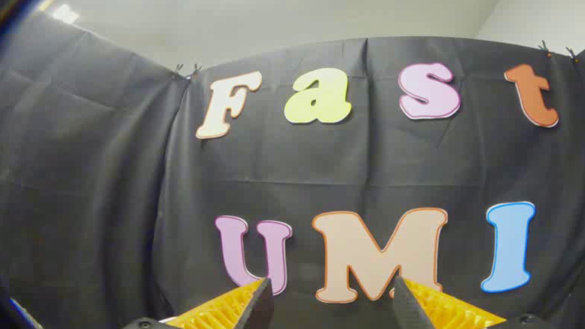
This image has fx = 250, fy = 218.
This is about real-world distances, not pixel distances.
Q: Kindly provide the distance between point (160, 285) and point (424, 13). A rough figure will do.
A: 267 centimetres
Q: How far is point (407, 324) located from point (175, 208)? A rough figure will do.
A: 96 centimetres
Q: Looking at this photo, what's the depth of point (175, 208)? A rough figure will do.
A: 89 centimetres
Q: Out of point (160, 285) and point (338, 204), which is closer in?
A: point (338, 204)
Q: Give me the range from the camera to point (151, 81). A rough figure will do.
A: 94 centimetres
